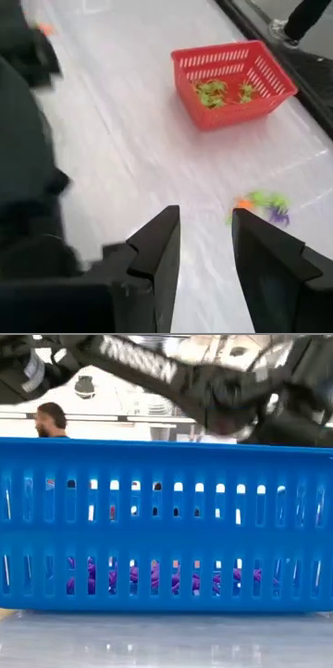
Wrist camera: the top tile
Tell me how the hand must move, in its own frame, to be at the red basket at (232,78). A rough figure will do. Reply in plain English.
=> It's 7cm right, 2cm up and 39cm forward.
